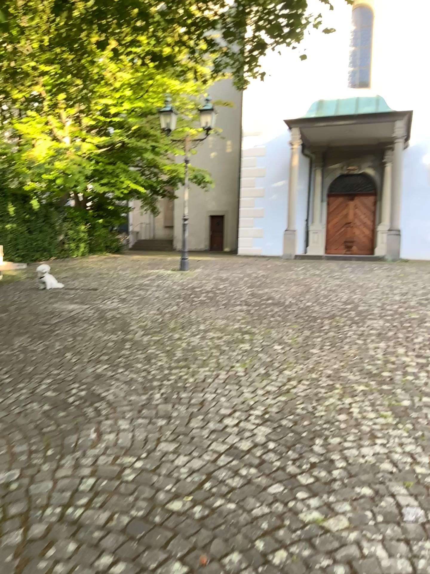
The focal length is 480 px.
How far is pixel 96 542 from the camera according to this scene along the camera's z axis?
180 centimetres

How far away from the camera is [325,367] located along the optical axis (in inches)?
144

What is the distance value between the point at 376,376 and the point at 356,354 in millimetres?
571

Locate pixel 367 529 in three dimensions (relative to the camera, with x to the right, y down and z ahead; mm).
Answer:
(581, 941, 1802)

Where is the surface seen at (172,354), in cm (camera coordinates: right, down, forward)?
(-36, 63, 407)

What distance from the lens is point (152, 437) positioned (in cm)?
256

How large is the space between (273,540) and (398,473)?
750mm

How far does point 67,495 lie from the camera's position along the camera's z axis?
2.08 metres

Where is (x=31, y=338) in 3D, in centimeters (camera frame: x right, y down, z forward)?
(-184, 58, 479)

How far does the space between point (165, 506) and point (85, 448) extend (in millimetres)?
683

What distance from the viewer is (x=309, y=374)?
3.52m

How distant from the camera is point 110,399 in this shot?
3104mm

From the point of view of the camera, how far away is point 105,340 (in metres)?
4.62

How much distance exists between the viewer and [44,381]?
3492 millimetres

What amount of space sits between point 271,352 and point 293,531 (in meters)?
2.32

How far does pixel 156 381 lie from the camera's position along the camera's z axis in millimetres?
3420
